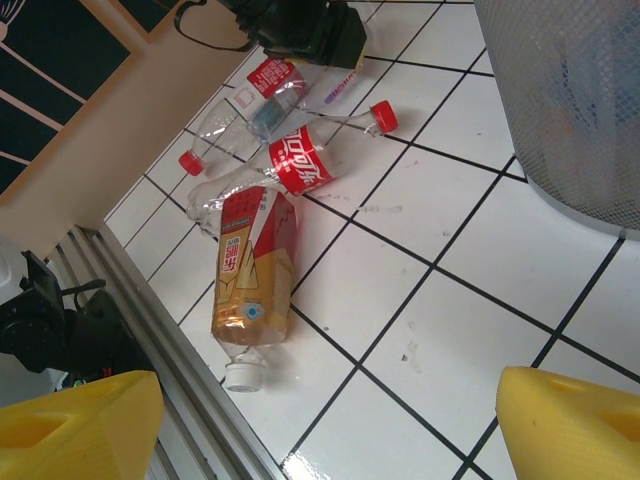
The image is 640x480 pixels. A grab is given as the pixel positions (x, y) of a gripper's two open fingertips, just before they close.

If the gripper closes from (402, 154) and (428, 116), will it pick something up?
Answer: No

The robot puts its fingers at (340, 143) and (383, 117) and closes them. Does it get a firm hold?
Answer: No

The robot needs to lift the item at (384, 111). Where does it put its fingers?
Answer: [[363, 139], [409, 114]]

